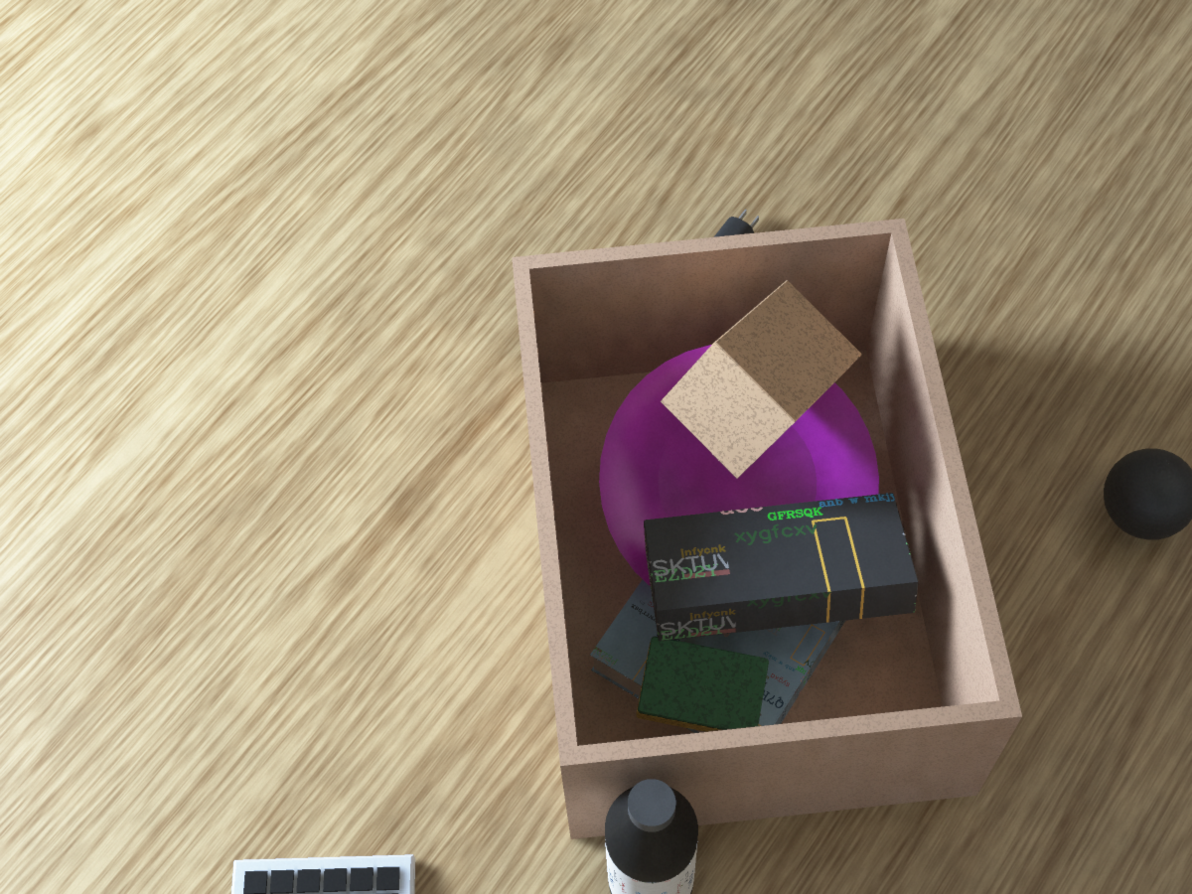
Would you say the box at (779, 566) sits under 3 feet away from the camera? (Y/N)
N
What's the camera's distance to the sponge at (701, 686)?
3.9 feet
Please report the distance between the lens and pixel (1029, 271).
4.8 feet
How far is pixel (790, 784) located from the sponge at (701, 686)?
0.3 feet
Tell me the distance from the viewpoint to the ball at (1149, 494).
4.2 feet
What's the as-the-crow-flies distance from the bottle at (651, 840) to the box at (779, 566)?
0.8 feet
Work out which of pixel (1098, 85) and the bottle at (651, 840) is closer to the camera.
The bottle at (651, 840)
